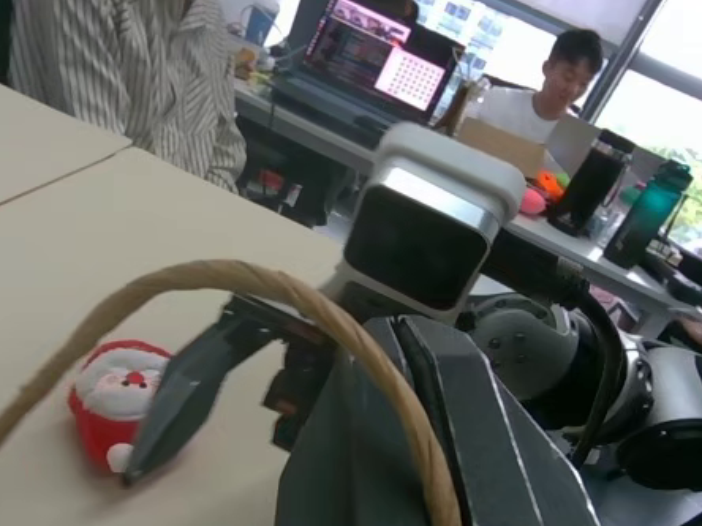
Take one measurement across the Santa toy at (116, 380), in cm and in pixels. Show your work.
Real size ≈ 6.6 cm
Endpoints: (85, 453), (134, 340)
Size in pixels = √((134 - 85)² + (453 - 340)²) = 123 px
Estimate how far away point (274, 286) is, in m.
0.075
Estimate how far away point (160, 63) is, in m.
1.100
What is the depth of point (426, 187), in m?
0.182
